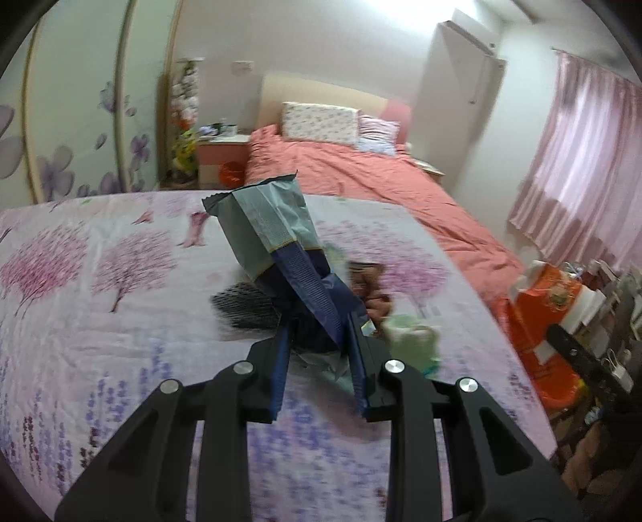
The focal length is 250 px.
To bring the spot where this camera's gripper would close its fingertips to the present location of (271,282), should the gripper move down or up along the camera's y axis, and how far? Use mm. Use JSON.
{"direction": "up", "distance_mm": 26}

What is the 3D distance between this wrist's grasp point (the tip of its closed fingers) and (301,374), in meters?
0.100

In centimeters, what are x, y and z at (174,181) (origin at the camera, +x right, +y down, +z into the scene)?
(-128.9, -71.2, 183.4)

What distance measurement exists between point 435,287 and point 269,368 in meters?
0.323

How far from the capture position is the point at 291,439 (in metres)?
0.156

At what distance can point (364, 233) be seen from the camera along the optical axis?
41.3 cm

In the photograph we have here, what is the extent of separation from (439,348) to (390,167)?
1.797m

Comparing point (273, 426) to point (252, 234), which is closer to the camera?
point (252, 234)

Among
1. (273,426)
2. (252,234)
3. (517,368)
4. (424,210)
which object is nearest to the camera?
(252,234)

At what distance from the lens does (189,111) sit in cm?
151.0

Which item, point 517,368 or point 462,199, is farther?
point 462,199

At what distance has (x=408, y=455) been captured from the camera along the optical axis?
0.041 meters

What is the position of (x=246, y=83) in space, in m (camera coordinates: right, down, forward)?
(-0.630, -1.512, 1.633)

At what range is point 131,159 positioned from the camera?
1169 millimetres

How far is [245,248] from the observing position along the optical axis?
103 mm

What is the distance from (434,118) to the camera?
2192 mm

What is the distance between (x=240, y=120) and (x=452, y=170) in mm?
2543

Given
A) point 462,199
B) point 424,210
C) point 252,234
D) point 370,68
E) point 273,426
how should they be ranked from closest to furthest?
point 252,234 < point 273,426 < point 424,210 < point 370,68 < point 462,199

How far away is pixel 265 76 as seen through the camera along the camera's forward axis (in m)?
1.630

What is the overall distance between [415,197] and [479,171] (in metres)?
1.868

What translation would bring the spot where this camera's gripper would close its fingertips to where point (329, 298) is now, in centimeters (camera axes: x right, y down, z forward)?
(0.4, -1.8, -1.9)

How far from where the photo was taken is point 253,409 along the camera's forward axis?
0.061 m

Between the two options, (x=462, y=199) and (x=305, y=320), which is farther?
(x=462, y=199)

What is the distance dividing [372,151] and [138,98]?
1.922 metres

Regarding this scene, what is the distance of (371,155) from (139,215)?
192.8 centimetres

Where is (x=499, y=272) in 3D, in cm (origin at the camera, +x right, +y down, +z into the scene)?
(82.9, 5.2, 92.6)

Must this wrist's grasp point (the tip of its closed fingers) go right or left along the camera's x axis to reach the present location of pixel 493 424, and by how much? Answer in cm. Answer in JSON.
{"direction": "right", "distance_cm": 4.9}
